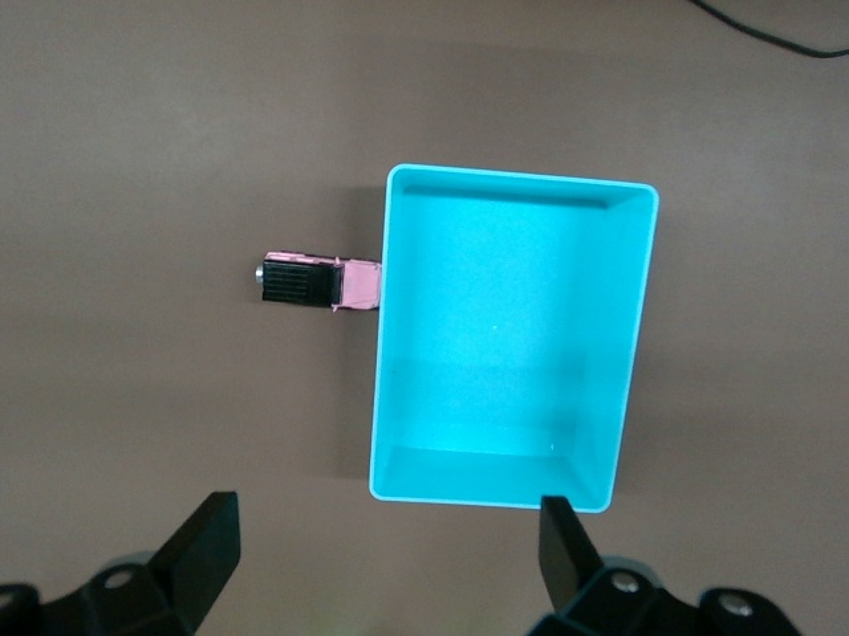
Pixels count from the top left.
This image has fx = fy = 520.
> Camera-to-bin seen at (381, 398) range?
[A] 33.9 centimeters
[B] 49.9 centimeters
B
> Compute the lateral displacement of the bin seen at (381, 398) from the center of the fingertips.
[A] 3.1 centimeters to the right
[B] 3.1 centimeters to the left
B
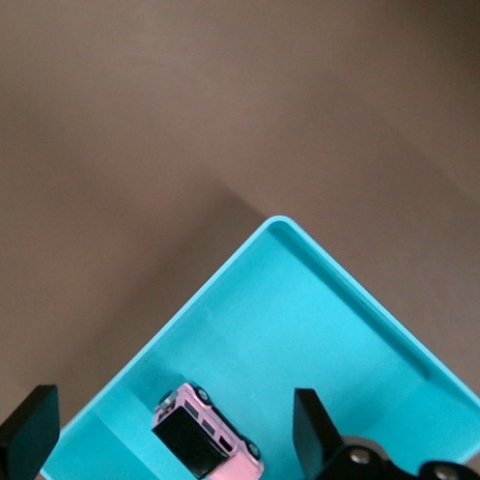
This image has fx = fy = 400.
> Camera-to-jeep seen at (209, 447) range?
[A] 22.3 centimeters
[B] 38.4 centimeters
B
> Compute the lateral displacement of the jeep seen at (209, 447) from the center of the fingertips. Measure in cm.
1.7 centimeters to the right.
